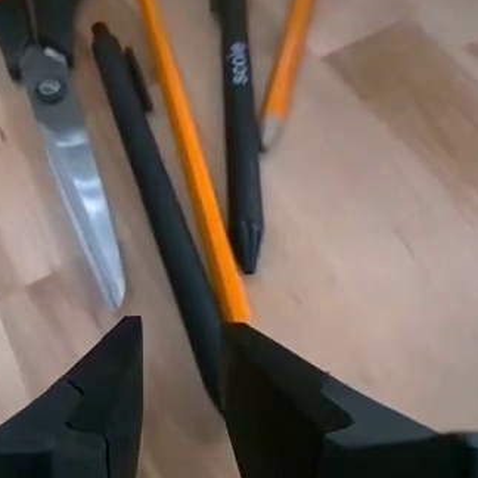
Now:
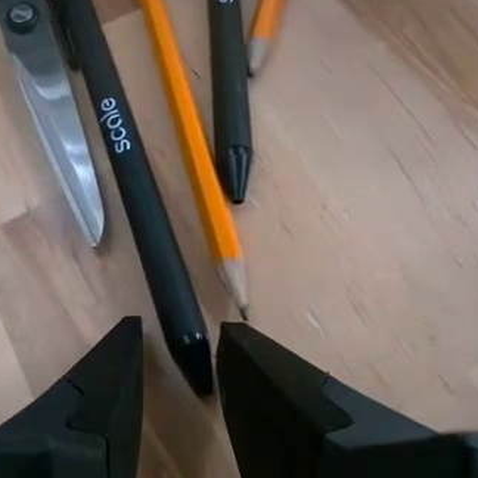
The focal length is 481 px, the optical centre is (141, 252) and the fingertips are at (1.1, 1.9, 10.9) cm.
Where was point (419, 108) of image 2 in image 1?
[419, 185]
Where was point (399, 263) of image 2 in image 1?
[405, 336]
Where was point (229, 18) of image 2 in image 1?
[242, 96]
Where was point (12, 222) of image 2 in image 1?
[37, 283]
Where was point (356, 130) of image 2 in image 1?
[360, 205]
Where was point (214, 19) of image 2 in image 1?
[229, 98]
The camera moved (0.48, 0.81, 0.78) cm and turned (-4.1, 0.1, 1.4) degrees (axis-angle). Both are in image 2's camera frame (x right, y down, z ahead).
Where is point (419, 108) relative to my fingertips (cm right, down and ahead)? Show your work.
In image 1: (419, 185)
Lens distortion: small
Without the rotation = (419, 185) rotated by (4.1, -0.1, -1.4) degrees = (419, 143)
Disparity in y = 143 - 108 = 35 px
Pixels from centre = 143 - 252 = -109 px
Depth = (focal length * move down - pixels from centre * move ahead) / disparity = (481 * 0.81 - (-109) * 0.78) / 35 = (389.61 - (-85.02)) / 35 = 474.63 / 35 = 13.6 cm
Right of the camera = (x - centre x) * depth / focal length = (419 - 141) * 13.6 / 481 = 7.9 cm
Down from the camera = (y - centre y) * depth / focal length = (108 - 252) * 13.6 / 481 = -4.1 cm
From the fingertips = (right, down, depth) - fingertips = (7.9, -4.1, 13.6) - (1.1, 1.9, 10.9) = (6.8, -6.0, 2.7) cm
Between the fingers? no
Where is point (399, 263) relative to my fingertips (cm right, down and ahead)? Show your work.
In image 1: (405, 336)
Lens distortion: small
Without the rotation = (405, 336) rotated by (4.1, -0.1, -1.4) degrees = (403, 294)
Disparity in y = 294 - 263 = 31 px
Pixels from centre = 294 - 252 = 42 px
Depth = (focal length * move down - pixels from centre * move ahead) / disparity = (481 * 0.81 - 42 * 0.78) / 31 = (389.61 - 32.76) / 31 = 356.85 / 31 = 11.5 cm
Right of the camera = (x - centre x) * depth / focal length = (399 - 141) * 11.5 / 481 = 6.2 cm
Down from the camera = (y - centre y) * depth / focal length = (263 - 252) * 11.5 / 481 = 0.3 cm
From the fingertips = (right, down, depth) - fingertips = (6.2, 0.3, 11.5) - (1.1, 1.9, 10.9) = (5.1, -1.6, 0.6) cm
Between the fingers? no
